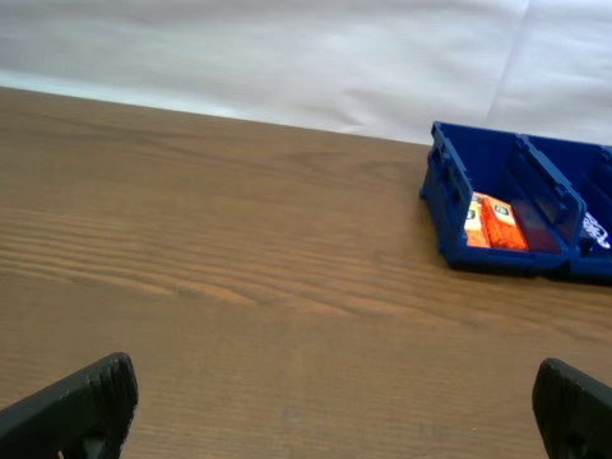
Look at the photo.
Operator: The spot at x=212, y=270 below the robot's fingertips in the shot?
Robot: no
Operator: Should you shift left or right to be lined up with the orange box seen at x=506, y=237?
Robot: right
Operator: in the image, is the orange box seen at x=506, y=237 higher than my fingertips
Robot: yes
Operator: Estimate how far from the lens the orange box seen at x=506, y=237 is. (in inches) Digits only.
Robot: 15.2
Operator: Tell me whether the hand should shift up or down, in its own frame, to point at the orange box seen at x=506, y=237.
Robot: down
